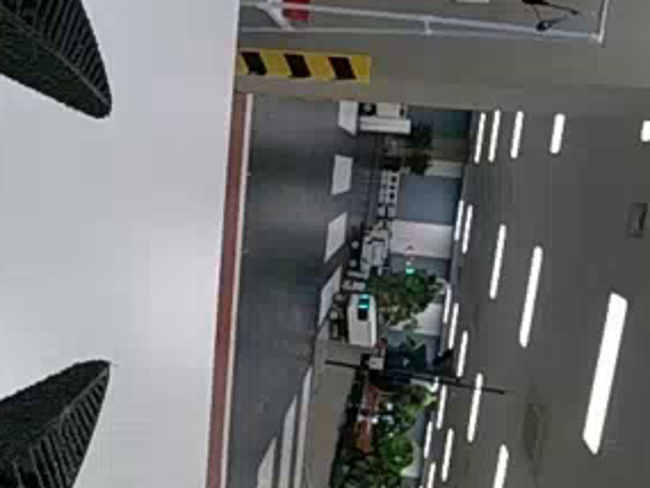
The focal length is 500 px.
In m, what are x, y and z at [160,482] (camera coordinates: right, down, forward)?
(-0.165, 0.239, 0.489)

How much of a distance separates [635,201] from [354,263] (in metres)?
6.176

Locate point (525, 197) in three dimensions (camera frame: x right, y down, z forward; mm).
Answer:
(2903, -683, 7255)

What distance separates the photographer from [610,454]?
3.718 metres

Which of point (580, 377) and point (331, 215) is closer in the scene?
point (580, 377)

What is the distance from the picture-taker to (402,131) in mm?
8895

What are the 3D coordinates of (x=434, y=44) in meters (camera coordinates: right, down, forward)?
(0.425, -0.779, 1.924)

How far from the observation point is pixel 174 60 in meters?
0.414

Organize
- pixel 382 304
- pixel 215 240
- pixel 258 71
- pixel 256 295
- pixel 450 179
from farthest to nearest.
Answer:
1. pixel 450 179
2. pixel 382 304
3. pixel 256 295
4. pixel 258 71
5. pixel 215 240

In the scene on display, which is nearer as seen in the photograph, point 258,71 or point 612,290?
point 258,71

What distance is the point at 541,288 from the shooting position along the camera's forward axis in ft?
19.493

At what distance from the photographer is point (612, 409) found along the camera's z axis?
378.1 cm

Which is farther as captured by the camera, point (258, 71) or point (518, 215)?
point (518, 215)

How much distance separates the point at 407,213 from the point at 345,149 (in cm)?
596.1

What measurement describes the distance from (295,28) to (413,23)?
0.457m

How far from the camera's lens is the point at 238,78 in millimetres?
2262

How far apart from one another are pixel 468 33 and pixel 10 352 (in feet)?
6.056

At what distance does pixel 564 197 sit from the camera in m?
5.517

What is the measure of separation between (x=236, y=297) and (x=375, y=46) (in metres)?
1.928

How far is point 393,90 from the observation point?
228.6cm

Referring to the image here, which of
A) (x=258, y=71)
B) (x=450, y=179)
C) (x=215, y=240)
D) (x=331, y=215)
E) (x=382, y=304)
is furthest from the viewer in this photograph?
(x=450, y=179)

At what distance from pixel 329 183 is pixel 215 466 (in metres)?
3.957

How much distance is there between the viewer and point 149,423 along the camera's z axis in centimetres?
44.9
